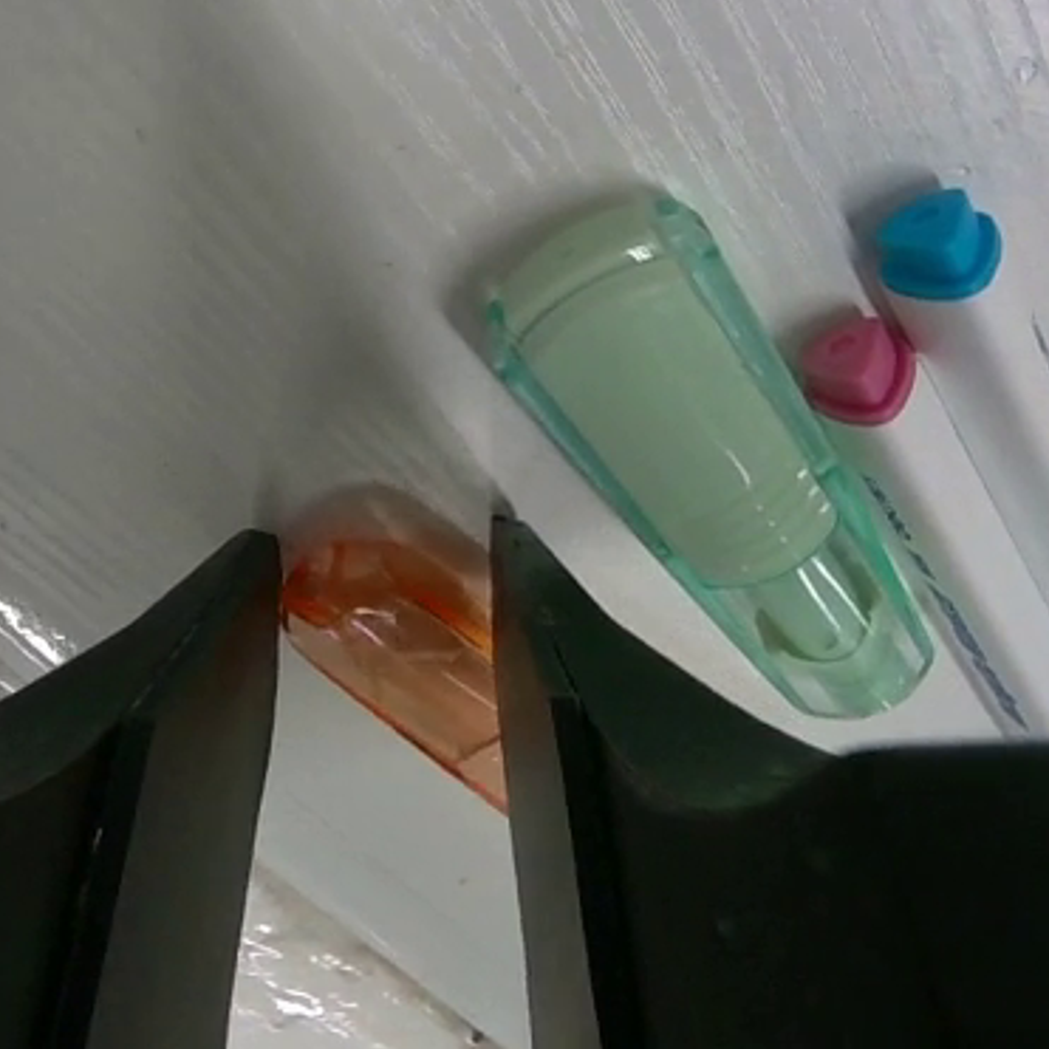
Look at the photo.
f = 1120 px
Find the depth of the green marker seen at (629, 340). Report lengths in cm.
about 12cm
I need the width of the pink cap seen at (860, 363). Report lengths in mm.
about 12mm
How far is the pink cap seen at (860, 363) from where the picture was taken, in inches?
about 5in
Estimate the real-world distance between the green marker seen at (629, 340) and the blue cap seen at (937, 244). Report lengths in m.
about 0.03m
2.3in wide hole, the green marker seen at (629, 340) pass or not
yes
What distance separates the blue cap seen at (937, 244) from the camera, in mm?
about 117mm
